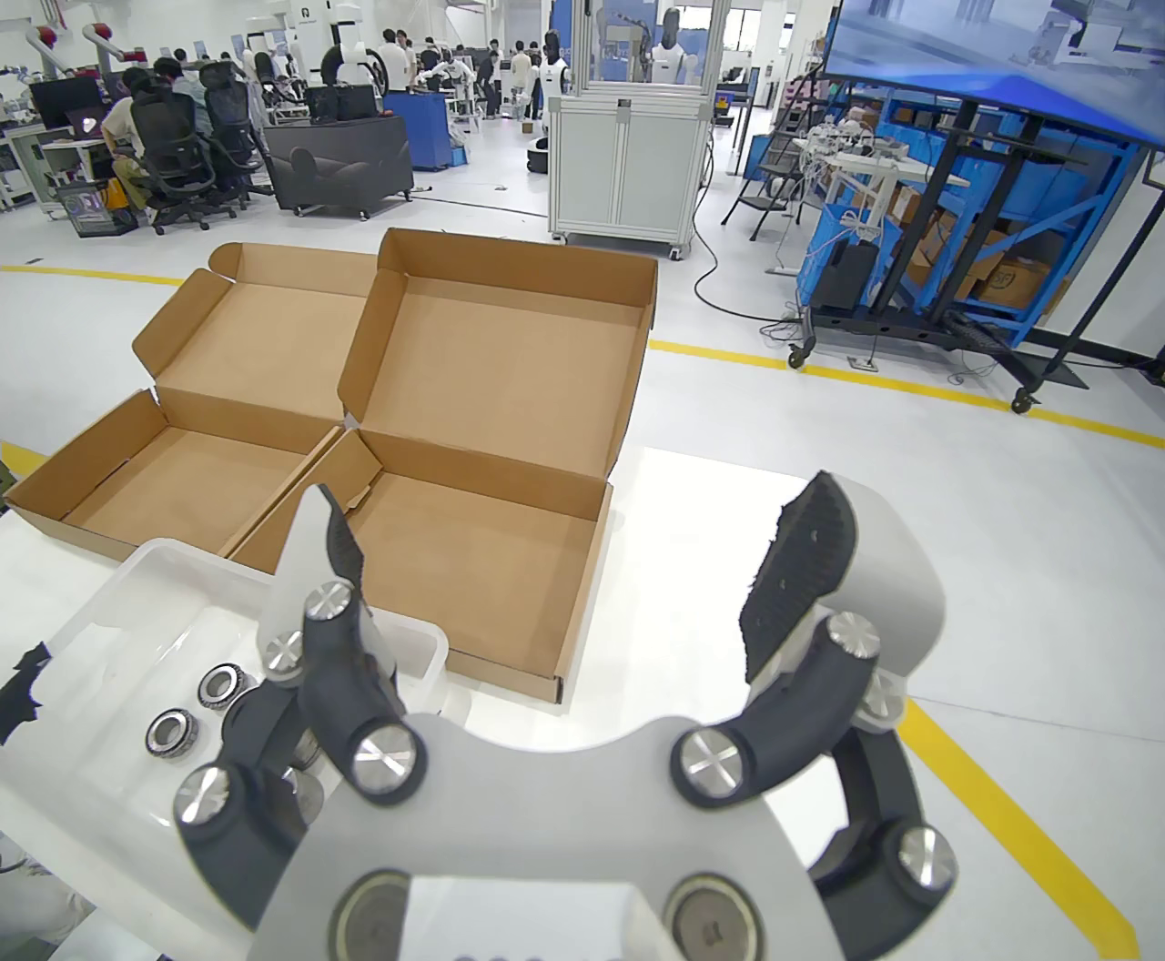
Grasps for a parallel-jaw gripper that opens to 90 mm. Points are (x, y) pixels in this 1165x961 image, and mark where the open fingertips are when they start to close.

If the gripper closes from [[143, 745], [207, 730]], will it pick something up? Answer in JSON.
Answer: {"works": true}

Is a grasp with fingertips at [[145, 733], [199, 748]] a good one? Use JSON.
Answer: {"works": true}

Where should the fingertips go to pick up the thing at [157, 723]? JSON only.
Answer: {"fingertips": [[167, 788], [178, 690]]}

